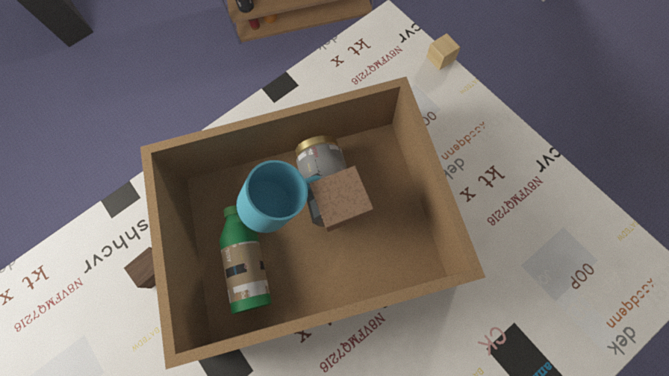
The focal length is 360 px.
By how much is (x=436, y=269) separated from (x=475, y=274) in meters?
0.120

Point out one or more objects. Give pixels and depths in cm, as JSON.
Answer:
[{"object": "bottle", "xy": [243, 265], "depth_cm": 51.7}, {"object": "mug", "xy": [272, 195], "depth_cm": 52.8}, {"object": "cube", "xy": [443, 51], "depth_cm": 63.5}, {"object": "box", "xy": [341, 198], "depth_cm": 47.6}]

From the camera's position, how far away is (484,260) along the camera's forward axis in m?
0.561

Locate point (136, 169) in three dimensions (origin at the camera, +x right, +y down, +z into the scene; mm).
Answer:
(-896, -83, 1623)

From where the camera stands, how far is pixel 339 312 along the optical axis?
43.5 centimetres

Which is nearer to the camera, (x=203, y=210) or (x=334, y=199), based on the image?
(x=334, y=199)

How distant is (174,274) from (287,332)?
6.92 inches

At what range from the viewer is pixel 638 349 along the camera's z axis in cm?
51.4

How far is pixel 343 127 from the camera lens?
601 mm

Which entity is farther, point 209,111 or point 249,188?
point 209,111

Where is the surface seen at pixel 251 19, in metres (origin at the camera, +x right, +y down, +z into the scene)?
(-0.399, -0.817, 1.734)

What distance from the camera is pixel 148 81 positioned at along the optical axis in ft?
5.781

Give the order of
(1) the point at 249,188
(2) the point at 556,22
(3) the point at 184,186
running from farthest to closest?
(2) the point at 556,22
(3) the point at 184,186
(1) the point at 249,188

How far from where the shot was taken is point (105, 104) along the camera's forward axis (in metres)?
1.735

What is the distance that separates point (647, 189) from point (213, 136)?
1759 mm

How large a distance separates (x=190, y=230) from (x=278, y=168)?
0.668 feet

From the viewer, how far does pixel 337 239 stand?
580 millimetres

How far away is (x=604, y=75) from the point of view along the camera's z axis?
5.414ft
